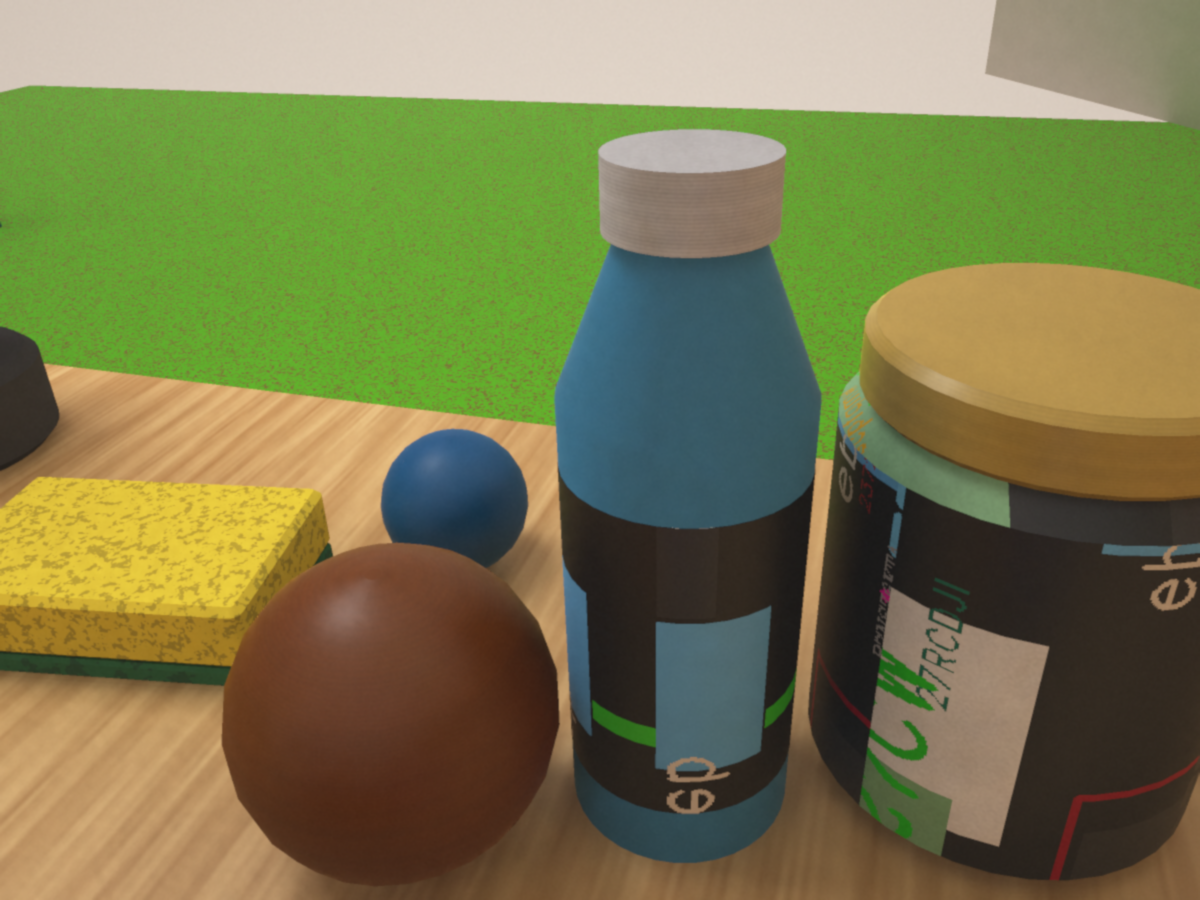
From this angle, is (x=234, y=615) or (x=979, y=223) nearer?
(x=234, y=615)

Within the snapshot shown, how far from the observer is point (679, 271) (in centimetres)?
15.8

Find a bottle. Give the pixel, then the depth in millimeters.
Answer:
[685,499], 165 millimeters

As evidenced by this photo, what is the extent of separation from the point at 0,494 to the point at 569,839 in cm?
24.9

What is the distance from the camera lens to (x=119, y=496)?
0.966 feet

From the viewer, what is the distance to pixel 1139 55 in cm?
407.5

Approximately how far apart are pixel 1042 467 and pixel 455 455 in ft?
0.532

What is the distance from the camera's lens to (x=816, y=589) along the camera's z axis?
28.9 centimetres

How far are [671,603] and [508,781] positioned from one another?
0.045m

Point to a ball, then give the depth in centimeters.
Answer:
[390,714], 17.2 centimeters

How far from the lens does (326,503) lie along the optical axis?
33.6 cm

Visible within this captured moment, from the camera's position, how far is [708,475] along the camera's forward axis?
0.163 meters

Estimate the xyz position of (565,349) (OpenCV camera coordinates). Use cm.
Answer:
(-7.5, -21.8, 218.0)

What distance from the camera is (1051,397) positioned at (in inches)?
6.28

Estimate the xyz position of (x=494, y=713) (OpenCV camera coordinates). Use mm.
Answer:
(-19, 47, 180)

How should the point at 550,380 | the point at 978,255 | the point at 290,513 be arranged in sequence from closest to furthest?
the point at 290,513, the point at 550,380, the point at 978,255

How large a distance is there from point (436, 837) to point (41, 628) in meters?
0.140

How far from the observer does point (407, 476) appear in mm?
278

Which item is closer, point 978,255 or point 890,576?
point 890,576
